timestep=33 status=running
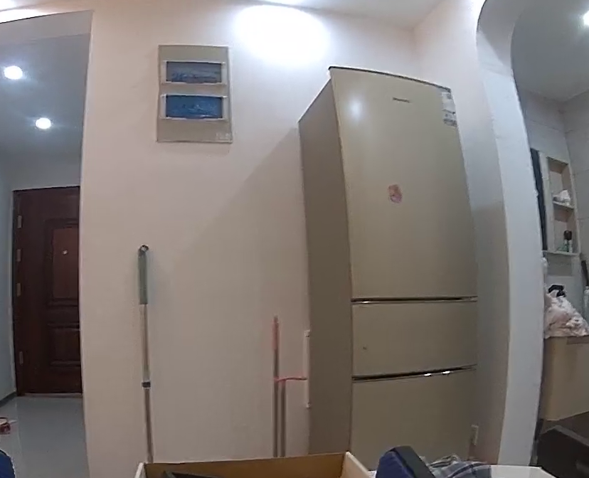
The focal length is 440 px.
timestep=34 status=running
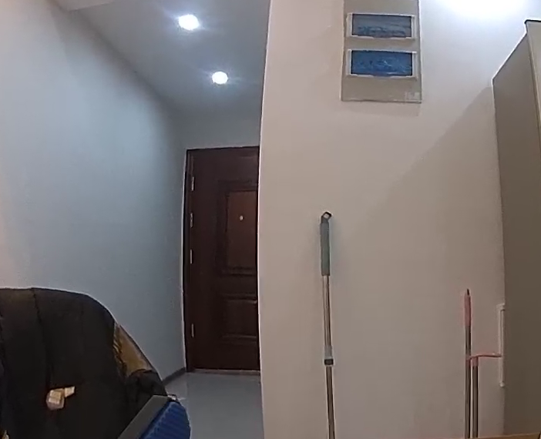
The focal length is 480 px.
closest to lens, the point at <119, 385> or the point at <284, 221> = point at <119, 385>
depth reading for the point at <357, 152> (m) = 1.80
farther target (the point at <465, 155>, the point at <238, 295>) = point at <238, 295>
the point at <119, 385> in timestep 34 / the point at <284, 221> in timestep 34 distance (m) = 0.86
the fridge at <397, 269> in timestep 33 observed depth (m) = 1.44
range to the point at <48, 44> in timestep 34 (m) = 2.28
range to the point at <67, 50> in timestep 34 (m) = 2.49
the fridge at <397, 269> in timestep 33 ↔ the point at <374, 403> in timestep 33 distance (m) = 0.45
